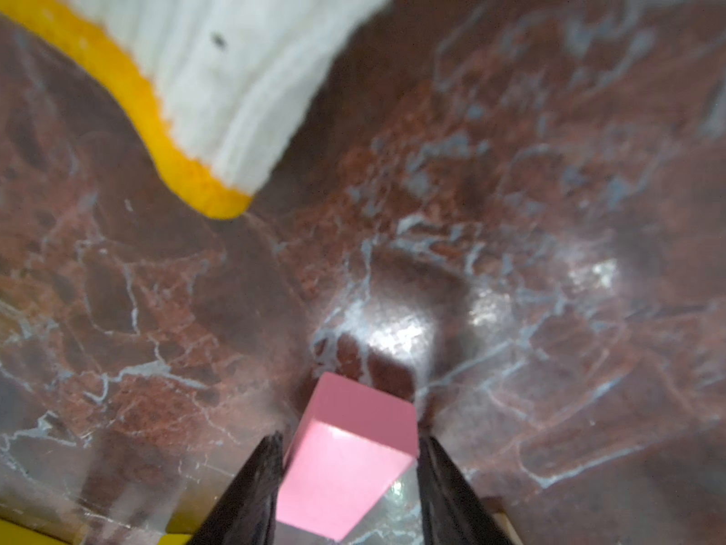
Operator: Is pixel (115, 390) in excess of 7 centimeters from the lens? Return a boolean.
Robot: True
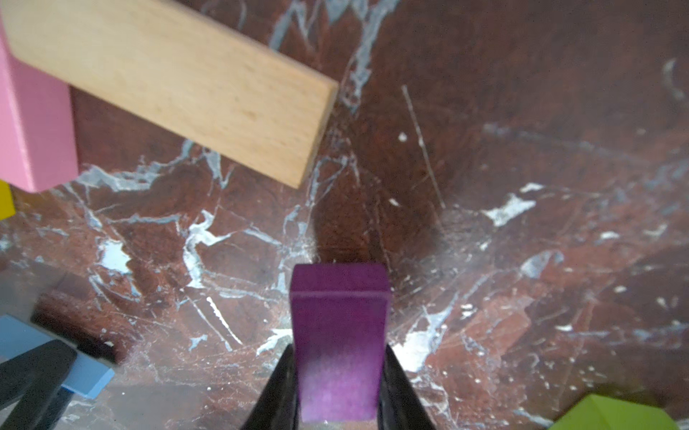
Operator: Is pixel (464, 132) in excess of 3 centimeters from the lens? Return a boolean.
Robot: True
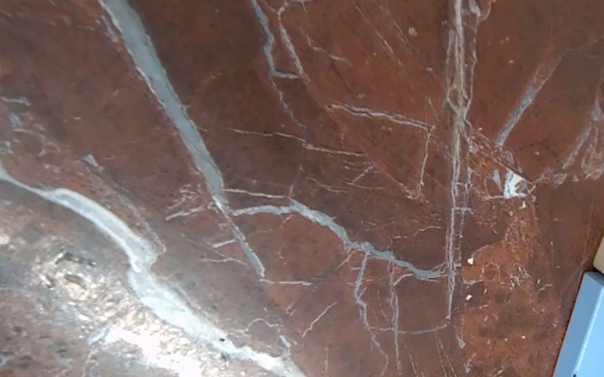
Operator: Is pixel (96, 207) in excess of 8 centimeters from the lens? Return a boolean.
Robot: True
